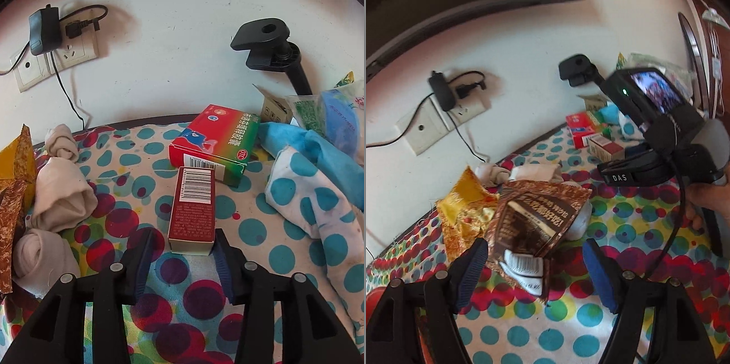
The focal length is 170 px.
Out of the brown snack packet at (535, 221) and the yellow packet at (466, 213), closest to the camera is the brown snack packet.
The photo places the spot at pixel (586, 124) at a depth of 32.3 cm.
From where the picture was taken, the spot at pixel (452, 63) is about 23.2 cm away.
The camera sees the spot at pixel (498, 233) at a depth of 13.9 cm.
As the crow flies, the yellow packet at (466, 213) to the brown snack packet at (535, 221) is 11.1 cm.
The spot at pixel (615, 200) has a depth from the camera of 21.4 cm.
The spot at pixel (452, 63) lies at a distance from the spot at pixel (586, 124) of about 29.2 cm.
